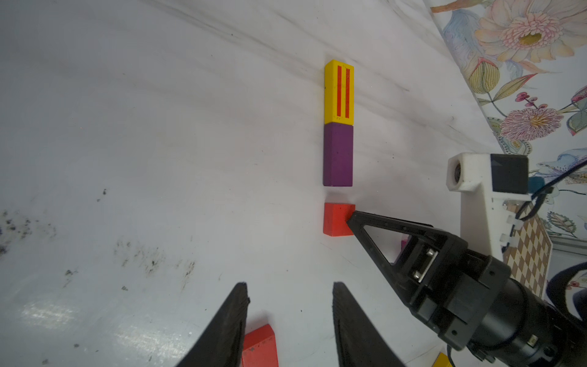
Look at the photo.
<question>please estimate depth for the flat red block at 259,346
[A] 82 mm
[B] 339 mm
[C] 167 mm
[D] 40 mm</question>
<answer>C</answer>
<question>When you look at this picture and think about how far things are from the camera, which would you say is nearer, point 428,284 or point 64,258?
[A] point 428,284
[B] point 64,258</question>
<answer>B</answer>
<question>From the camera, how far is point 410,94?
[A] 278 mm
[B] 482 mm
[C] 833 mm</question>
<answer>A</answer>
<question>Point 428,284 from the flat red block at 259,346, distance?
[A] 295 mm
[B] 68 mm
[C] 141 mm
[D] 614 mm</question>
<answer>C</answer>
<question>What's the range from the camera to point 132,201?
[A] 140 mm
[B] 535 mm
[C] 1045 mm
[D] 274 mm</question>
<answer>A</answer>
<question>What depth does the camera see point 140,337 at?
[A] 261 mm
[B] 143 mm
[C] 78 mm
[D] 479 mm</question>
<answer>B</answer>
